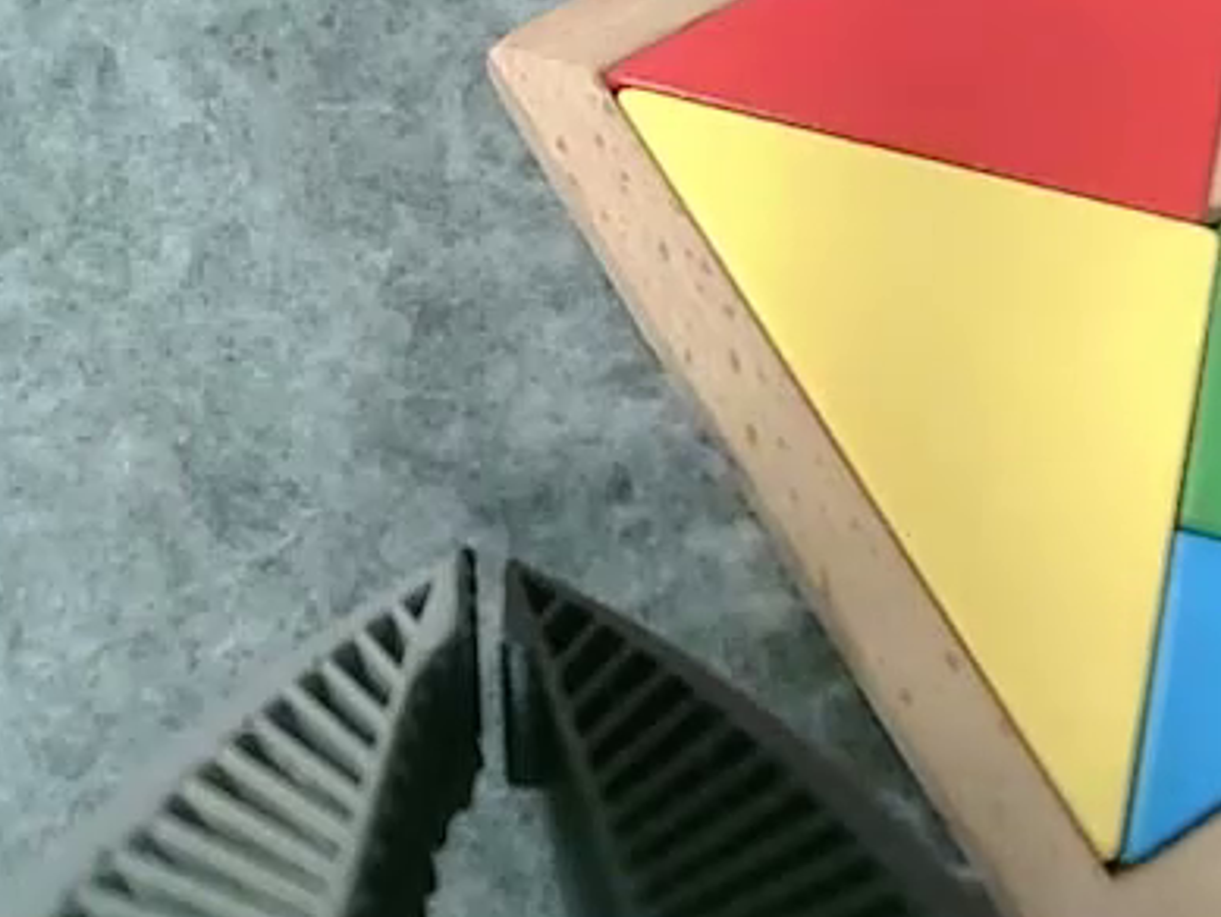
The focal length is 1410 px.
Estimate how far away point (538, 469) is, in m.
0.16
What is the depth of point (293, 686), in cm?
10.8
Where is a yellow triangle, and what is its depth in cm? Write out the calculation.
Location: (990, 334)
Edges: (862, 478), (1214, 253)
Size in pixels = √((1214 - 862)² + (478 - 253)²) = 418 px
Real size ≈ 4.7 cm
Depth = focal length · real size / size in pixels = 1410 · 4.7 / 418 = 15.9 cm
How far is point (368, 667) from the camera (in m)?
0.11
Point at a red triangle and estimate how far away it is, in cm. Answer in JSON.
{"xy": [1031, 26], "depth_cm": 16.4}
